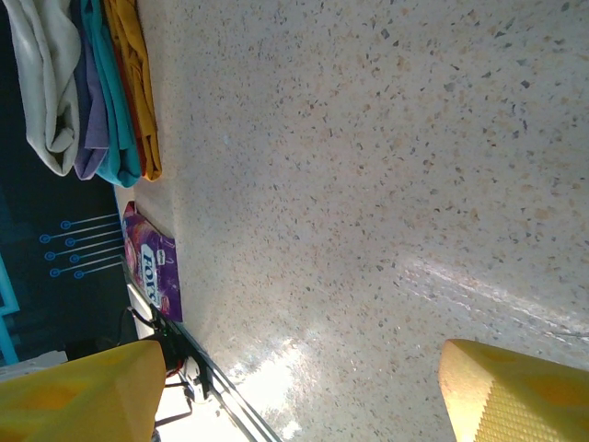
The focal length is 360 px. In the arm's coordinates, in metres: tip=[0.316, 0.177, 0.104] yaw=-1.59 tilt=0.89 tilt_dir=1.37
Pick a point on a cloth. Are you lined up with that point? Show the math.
Cloth: pixel (46, 39)
Spot straight below the gripper: (475, 261)
Offset right in the image ≈ -0.387 m
Offset up in the image ≈ 0.128 m
Image right, in the arm's axes = (cos(yaw), sin(yaw)) = (cos(-1.59), sin(-1.59)) = (-0.019, -1.000)
Image up, in the arm's axes = (-sin(yaw), cos(yaw)) = (1.000, -0.019)
Move = offset right × image right + offset up × image up = -0.387 × (-0.019, -1.000) + 0.128 × (1.000, -0.019) = (0.135, 0.385) m
New position = tip + move = (0.316, 0.177) + (0.135, 0.385) = (0.451, 0.562) m
Length of the move = √(0.135² + 0.385²) = 0.408 m
Lined up (within 0.02 m)? 0.408 ≥ 0.02, so no
